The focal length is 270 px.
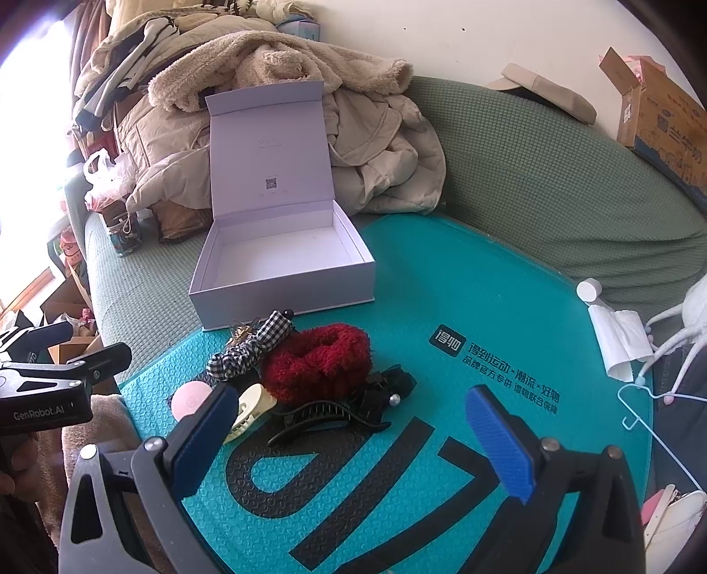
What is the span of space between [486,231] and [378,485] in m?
0.58

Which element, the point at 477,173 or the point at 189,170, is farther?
the point at 477,173

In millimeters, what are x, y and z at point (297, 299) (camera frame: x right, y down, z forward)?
(-64, -7, 320)

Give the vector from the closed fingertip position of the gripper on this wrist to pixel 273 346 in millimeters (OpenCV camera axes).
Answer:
(-74, 3, 116)

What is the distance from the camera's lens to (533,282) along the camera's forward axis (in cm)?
40.7

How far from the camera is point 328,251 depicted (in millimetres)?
439

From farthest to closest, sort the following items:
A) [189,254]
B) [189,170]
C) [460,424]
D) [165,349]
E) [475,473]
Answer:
[189,254]
[189,170]
[165,349]
[460,424]
[475,473]

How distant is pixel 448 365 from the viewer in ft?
0.95

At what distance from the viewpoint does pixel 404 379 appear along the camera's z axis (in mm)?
252

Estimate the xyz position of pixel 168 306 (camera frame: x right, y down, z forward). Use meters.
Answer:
(-0.278, 0.002, 0.345)

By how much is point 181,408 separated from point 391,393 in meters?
0.20

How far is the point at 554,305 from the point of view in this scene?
1.197 feet

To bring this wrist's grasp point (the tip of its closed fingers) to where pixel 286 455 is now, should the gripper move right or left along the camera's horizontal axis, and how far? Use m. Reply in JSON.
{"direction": "left", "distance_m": 0.060}

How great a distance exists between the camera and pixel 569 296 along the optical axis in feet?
1.25

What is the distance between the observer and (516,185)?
463 mm

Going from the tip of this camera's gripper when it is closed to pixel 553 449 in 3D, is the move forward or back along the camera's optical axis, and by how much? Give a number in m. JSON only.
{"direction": "back", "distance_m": 0.070}

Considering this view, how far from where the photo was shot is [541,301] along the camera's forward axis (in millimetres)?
371

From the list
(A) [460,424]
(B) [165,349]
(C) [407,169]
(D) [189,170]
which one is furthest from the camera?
(C) [407,169]

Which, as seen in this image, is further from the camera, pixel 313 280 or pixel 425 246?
pixel 425 246

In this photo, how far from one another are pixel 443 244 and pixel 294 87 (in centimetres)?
42.1

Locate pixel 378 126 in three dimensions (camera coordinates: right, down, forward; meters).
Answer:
(0.061, -0.401, 0.514)

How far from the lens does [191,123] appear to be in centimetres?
40.6

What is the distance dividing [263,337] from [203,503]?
17.1 centimetres

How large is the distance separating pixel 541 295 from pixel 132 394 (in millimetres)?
614

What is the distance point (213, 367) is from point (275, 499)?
0.13m

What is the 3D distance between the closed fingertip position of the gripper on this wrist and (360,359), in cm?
11.5

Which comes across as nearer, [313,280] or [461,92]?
[313,280]
